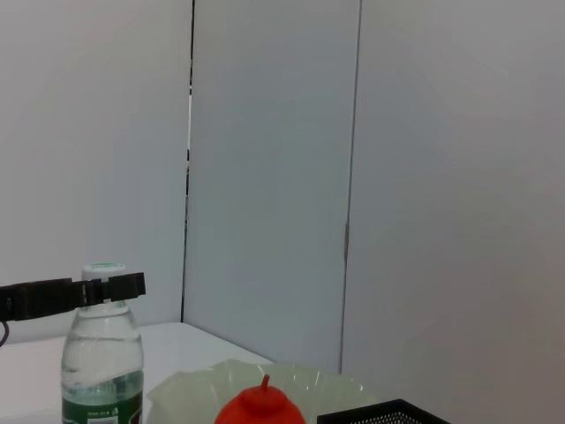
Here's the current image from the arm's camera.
distance the surface at column 475, row 87 and the surface at column 42, row 66
=> Around 24.3 in.
distance camera the surface at column 192, row 321
=> I'd say 37.6 in.
Give me the depth of the surface at column 177, row 226.
=> Estimated at 37.8 in.
